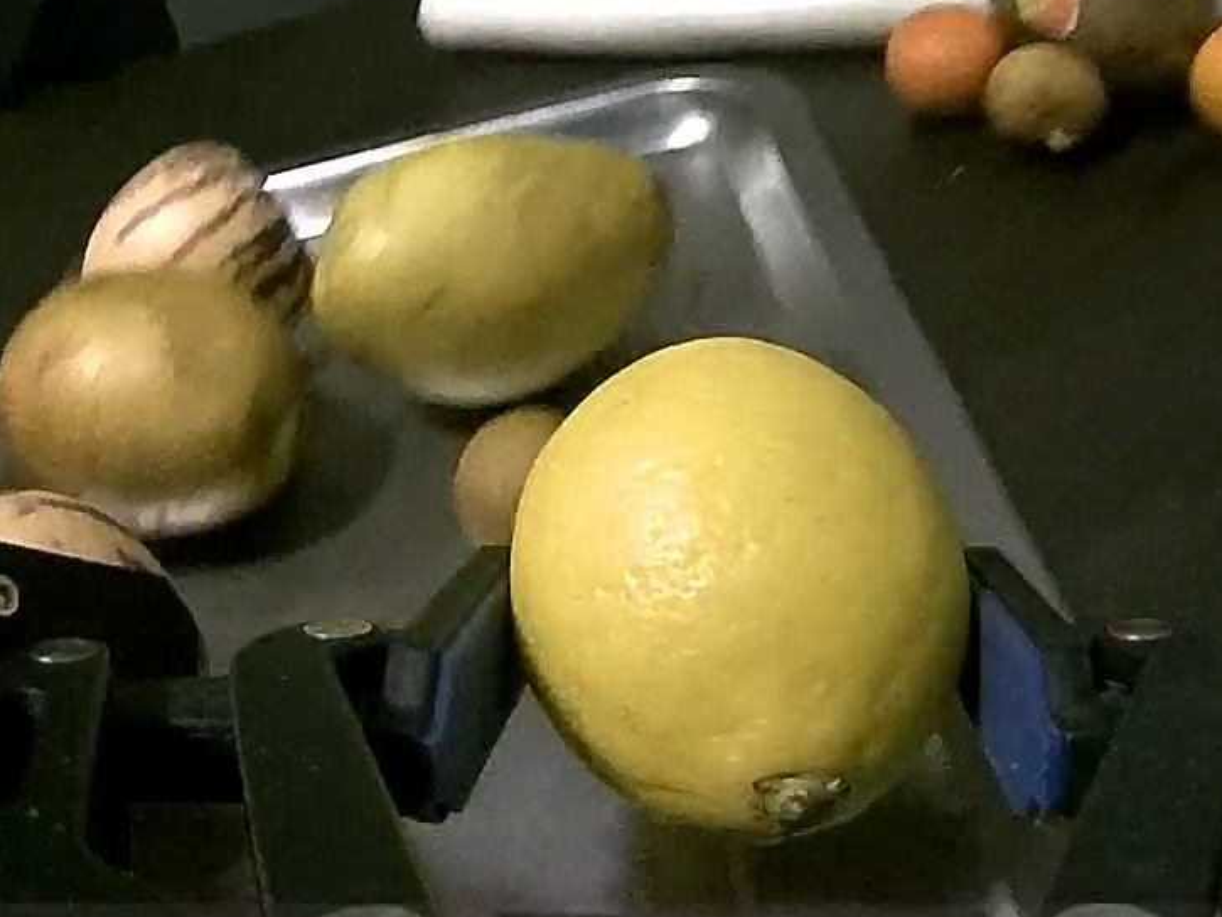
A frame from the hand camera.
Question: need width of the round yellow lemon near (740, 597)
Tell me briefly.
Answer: Best guess: 4.9 cm.

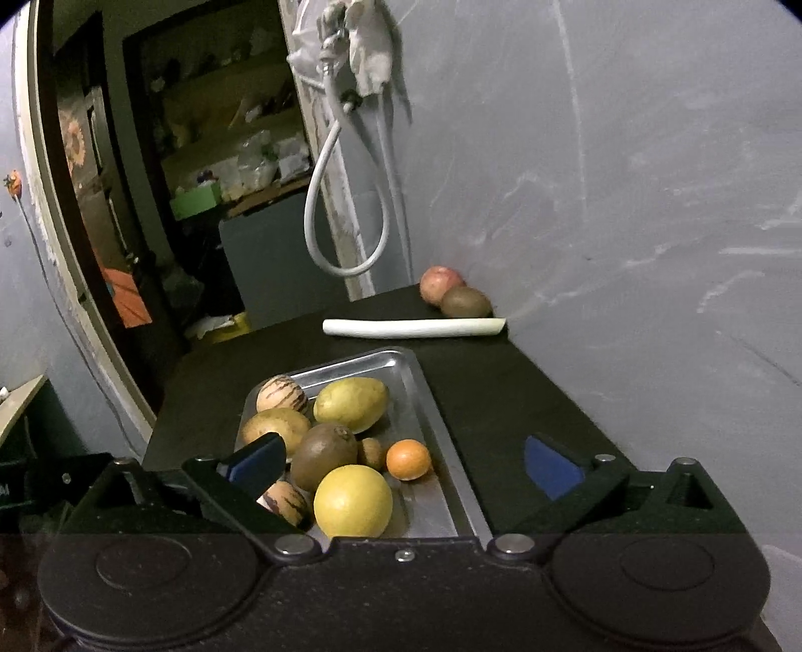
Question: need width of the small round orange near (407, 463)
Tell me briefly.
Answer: Best guess: 3.5 cm.

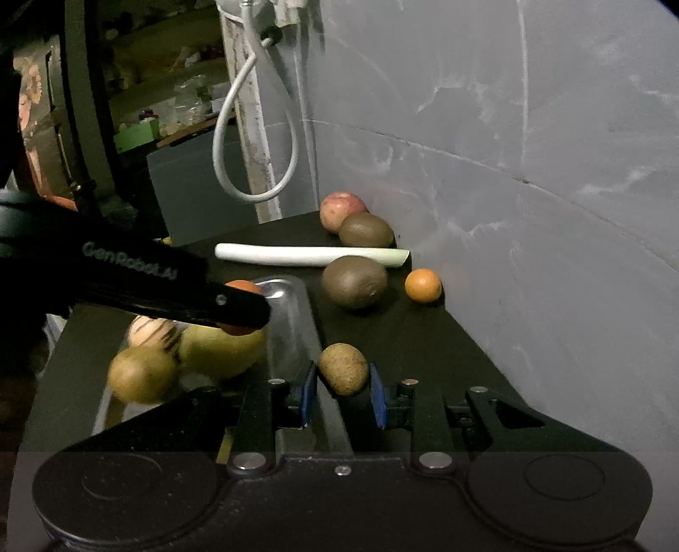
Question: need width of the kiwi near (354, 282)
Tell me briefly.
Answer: Best guess: 6.1 cm.

